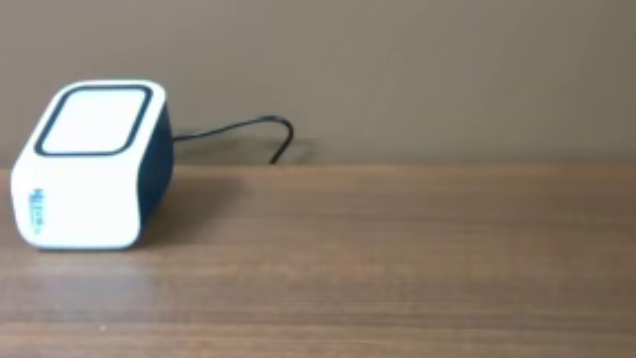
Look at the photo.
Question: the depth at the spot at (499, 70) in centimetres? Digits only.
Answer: 58.7

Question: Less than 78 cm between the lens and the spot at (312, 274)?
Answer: Yes

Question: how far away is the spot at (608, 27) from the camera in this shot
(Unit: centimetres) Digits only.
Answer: 55.9

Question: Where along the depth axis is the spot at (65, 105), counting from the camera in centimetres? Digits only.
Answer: 56.7

